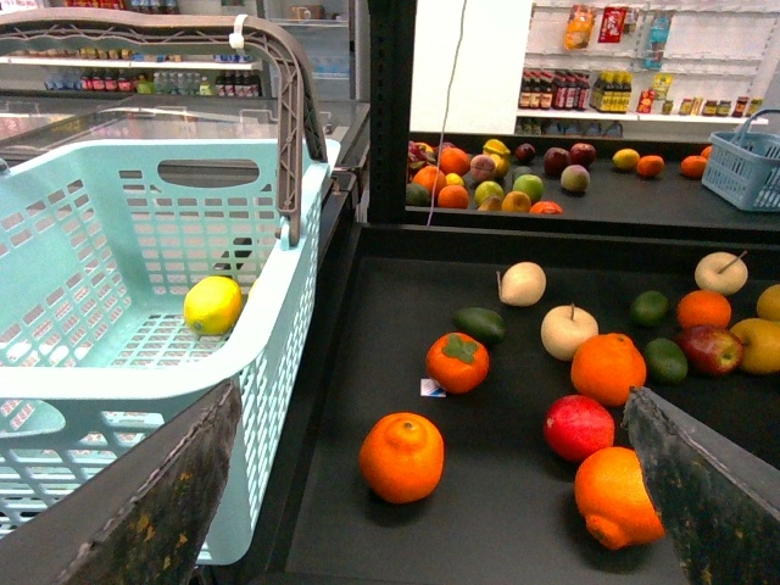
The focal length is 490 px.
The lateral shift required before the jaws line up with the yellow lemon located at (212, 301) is 19 centimeters to the left.
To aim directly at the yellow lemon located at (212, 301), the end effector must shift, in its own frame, down.
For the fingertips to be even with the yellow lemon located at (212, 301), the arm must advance 35 centimeters.
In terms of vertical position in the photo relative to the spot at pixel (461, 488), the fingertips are further up.
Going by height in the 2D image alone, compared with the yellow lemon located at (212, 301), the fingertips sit lower.
